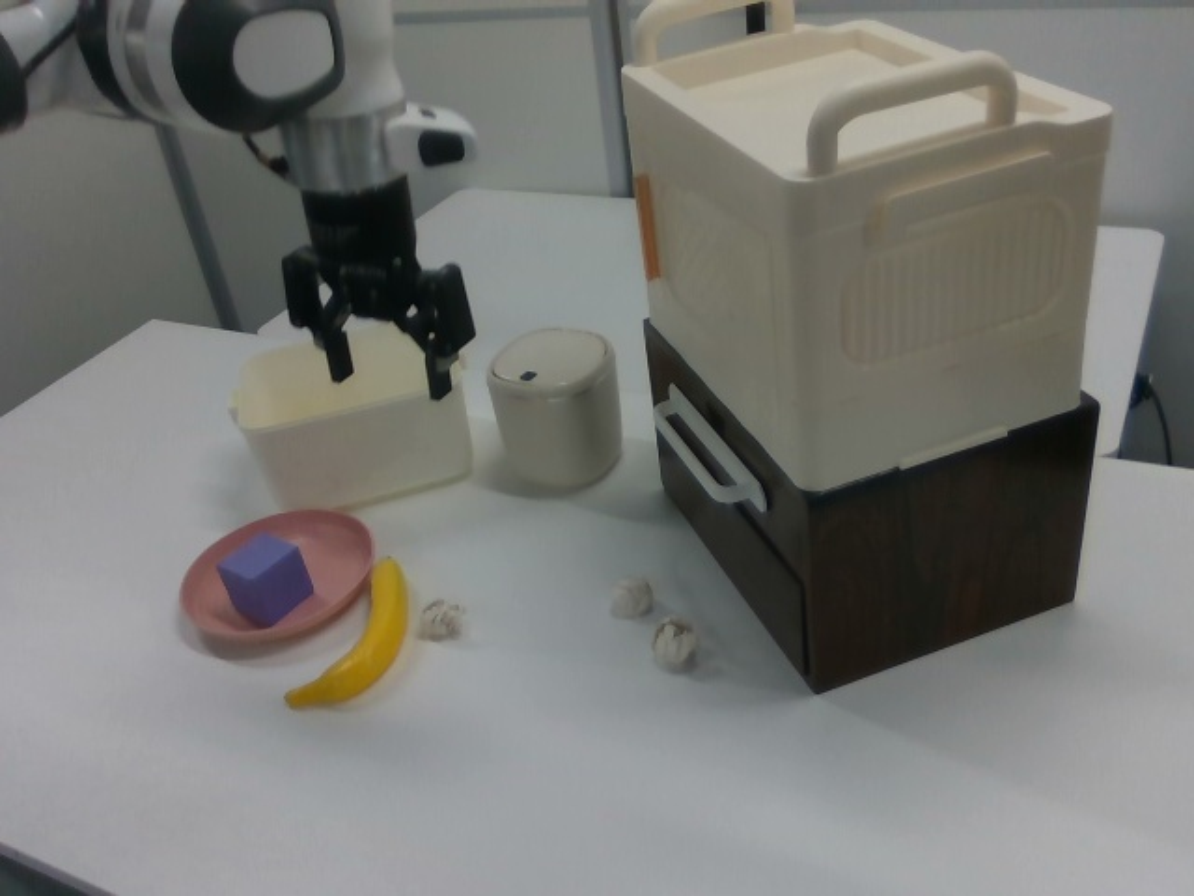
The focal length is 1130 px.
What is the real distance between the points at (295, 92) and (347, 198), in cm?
11.2
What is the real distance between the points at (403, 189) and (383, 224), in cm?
3.1
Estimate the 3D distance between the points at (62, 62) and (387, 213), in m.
0.21
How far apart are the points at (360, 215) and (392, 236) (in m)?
0.03
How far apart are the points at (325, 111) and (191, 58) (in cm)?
10.8
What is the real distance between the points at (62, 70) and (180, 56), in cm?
10.7
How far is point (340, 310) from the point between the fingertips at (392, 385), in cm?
7.3
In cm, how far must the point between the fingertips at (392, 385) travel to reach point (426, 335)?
7.3
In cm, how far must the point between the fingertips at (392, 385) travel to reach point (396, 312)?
8.0
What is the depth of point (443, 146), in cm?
77.4
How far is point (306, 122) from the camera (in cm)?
73.3
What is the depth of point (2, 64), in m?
0.65
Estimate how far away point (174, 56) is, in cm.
63.2
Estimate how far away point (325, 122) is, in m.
0.73
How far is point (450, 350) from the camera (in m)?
0.82
